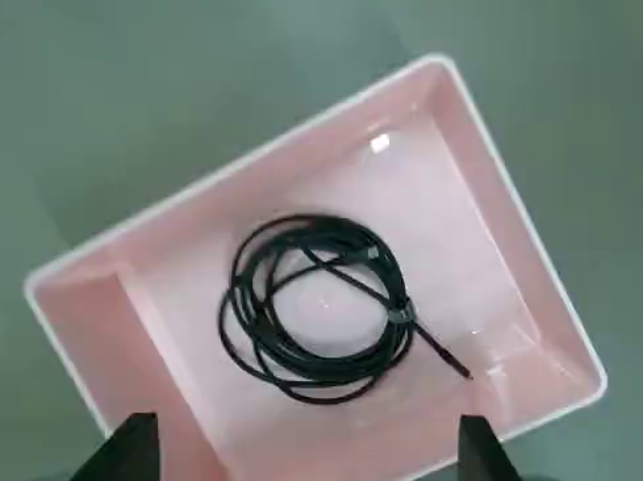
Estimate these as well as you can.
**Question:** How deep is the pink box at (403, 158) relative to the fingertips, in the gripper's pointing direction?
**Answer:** 0.274 m

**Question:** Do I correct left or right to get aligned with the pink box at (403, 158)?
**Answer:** right

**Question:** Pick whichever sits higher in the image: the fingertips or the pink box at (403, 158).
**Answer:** the pink box at (403, 158)

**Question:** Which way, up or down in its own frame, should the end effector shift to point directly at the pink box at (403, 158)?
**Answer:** up

